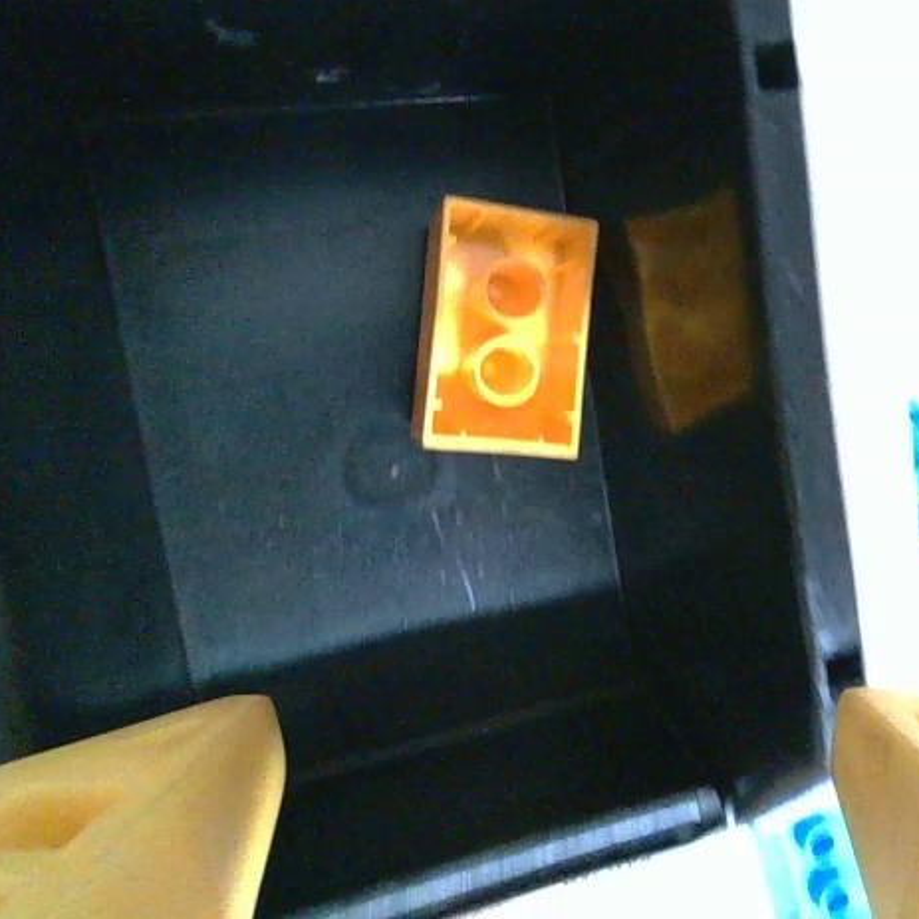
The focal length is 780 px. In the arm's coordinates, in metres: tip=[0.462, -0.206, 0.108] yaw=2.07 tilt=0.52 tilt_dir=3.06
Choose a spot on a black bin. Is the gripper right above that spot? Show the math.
Black bin: pixel (259, 542)
Where the gripper would land: (443, 587)
Error right in the image ≈ -0.039 m
Error up in the image ≈ 0.012 m
Image right, in the arm's axes = (cos(yaw), sin(yaw)) = (cos(2.07), sin(2.07)) = (-0.479, 0.878)
Image up, in the arm's axes = (-sin(yaw), cos(yaw)) = (-0.878, -0.479)
Move = error right × image right + error up × image up = -0.039 × (-0.479, 0.878) + 0.012 × (-0.878, -0.479) = (0.008, -0.040) m
Target = tip + move = (0.462, -0.206) + (0.008, -0.040) = (0.470, -0.246) m
Length of the move = √(0.008² + (-0.040)²) = 0.041 m
Lined up (within 0.02 m)? 0.041 ≥ 0.02, so no
